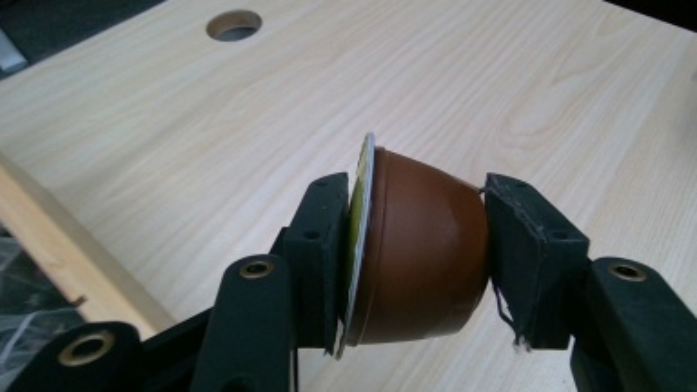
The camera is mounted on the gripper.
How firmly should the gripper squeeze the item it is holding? Gently, to avoid crushing it
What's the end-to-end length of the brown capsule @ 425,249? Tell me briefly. Approximately 0.042 m.
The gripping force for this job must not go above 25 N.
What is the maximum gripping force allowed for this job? 25 N
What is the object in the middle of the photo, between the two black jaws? A brown capsule with a lid
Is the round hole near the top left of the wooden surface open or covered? The hole is open.
